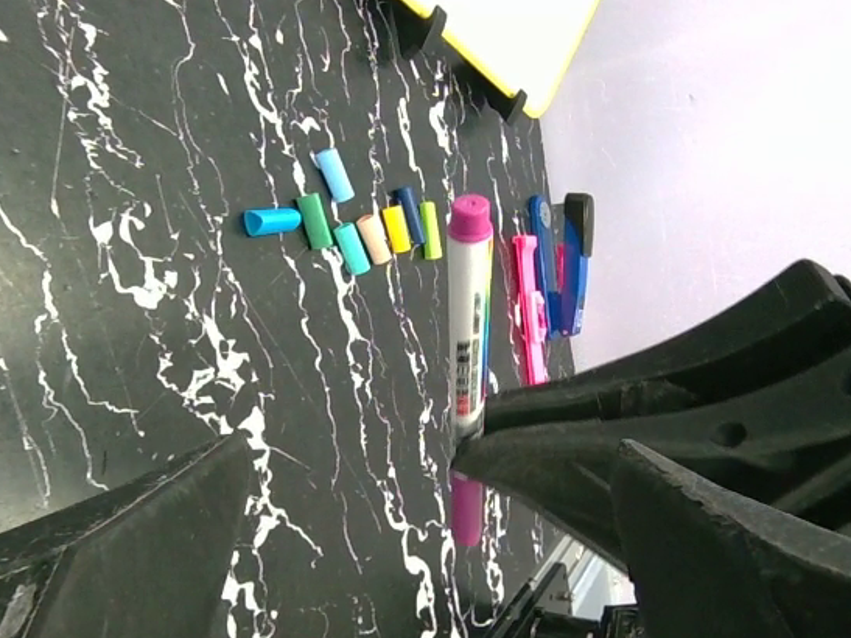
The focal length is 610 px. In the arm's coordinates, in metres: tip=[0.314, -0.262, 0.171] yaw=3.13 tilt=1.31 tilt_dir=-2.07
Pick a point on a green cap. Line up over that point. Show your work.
Green cap: pixel (311, 207)
Going straight down, the gripper lands at: (68, 456)
Error right in the picture ≈ 0.113 m
Error up in the picture ≈ 0.138 m
Picture right, in the arm's axes = (cos(yaw), sin(yaw)) = (cos(3.13), sin(3.13)) = (-1.000, 0.012)
Picture up, in the arm's axes = (-sin(yaw), cos(yaw)) = (-0.012, -1.000)
Move = error right · picture right + error up · picture up = 0.113 · (-1.000, 0.012) + 0.138 · (-0.012, -1.000) = (-0.115, -0.137) m
Goal = tip + move = (0.314, -0.262) + (-0.115, -0.137) = (0.199, -0.399) m
Length of the move = √((-0.115)² + (-0.137)²) = 0.179 m
Already lined up (within 0.02 m)? 0.179 ≥ 0.02, so no
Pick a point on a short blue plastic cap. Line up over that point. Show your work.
Short blue plastic cap: pixel (263, 223)
Going straight down, the gripper lands at: (68, 456)
Error right in the picture ≈ 0.079 m
Error up in the picture ≈ 0.117 m
Picture right, in the arm's axes = (cos(yaw), sin(yaw)) = (cos(3.13), sin(3.13)) = (-1.000, 0.012)
Picture up, in the arm's axes = (-sin(yaw), cos(yaw)) = (-0.012, -1.000)
Move = error right · picture right + error up · picture up = 0.079 · (-1.000, 0.012) + 0.117 · (-0.012, -1.000) = (-0.080, -0.116) m
Goal = tip + move = (0.314, -0.262) + (-0.080, -0.116) = (0.234, -0.378) m
Length of the move = √((-0.080)² + (-0.116)²) = 0.141 m
Already lined up (within 0.02 m)? 0.141 ≥ 0.02, so no
